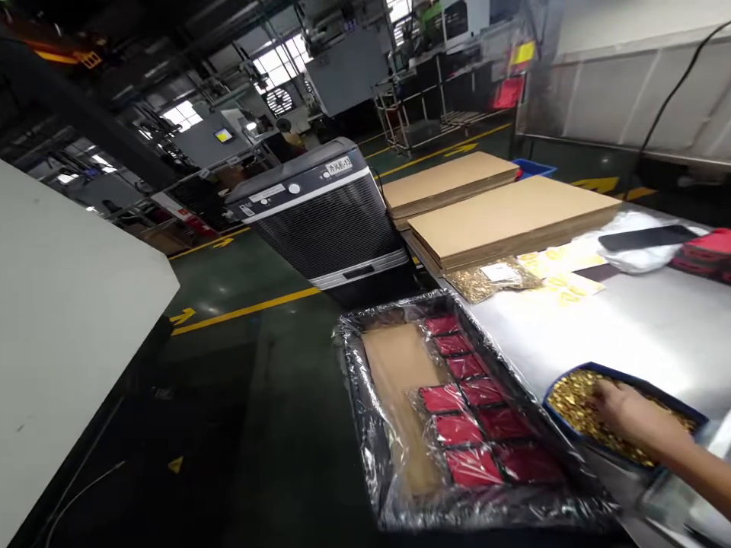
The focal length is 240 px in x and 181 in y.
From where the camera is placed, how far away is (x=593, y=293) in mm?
742

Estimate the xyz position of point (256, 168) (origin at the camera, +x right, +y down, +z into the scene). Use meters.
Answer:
(-1.628, -2.080, 3.317)

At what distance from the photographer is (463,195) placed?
0.978m

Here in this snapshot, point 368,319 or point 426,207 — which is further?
point 426,207

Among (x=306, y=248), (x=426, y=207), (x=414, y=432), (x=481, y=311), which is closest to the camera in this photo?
(x=414, y=432)

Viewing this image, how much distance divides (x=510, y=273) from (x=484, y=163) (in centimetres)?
68.4

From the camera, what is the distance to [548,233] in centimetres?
80.3

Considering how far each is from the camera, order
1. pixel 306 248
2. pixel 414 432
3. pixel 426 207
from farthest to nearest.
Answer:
pixel 306 248 → pixel 426 207 → pixel 414 432

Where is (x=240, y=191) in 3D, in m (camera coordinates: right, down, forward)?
(-0.505, -0.442, 0.897)

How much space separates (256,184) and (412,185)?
712mm

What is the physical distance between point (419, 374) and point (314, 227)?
85.8 centimetres

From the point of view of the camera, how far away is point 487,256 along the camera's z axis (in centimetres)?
83.6

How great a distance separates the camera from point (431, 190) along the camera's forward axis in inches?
41.91

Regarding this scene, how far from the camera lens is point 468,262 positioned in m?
0.836

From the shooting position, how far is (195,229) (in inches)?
153.89

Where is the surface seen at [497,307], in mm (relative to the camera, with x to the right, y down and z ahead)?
(389, 134, 756)

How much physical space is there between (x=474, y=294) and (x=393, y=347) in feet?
1.123

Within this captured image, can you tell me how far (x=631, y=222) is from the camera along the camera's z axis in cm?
76.8

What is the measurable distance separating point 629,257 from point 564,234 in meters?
0.164

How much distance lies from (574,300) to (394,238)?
2.560 ft

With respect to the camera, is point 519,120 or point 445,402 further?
point 519,120

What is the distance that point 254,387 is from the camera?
1.479 m
